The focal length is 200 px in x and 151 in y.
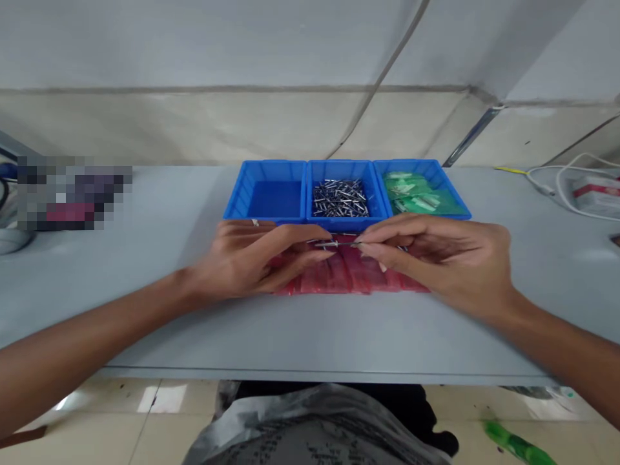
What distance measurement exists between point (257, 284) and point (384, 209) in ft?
0.606

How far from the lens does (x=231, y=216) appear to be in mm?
252

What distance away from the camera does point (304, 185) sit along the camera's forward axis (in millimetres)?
276

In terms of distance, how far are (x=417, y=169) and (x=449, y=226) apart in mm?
235

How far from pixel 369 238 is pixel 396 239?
0.049m

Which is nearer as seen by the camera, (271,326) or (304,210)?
(271,326)

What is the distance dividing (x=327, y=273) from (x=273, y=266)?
0.080 meters

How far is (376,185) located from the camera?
0.908ft

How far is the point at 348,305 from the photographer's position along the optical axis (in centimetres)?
21.3

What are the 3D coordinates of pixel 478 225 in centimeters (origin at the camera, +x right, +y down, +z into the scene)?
(11.1, -0.6, 13.2)

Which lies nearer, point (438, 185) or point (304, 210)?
point (304, 210)

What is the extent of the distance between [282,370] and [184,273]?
160 millimetres

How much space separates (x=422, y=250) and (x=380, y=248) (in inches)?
2.31

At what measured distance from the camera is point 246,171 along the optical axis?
0.303 metres

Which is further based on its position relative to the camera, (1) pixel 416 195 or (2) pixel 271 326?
(1) pixel 416 195

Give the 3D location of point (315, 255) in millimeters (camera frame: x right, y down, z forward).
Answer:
(5, 24, 159)

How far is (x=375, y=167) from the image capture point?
301 mm

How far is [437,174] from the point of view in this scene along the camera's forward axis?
297 mm

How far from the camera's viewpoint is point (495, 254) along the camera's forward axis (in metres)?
0.131

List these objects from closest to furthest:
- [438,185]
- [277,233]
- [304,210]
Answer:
[277,233] → [304,210] → [438,185]

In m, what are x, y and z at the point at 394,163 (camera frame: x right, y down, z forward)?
(0.132, -0.143, 0.314)

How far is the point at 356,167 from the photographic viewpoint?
31.9 centimetres

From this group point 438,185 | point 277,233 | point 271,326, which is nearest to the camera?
point 277,233
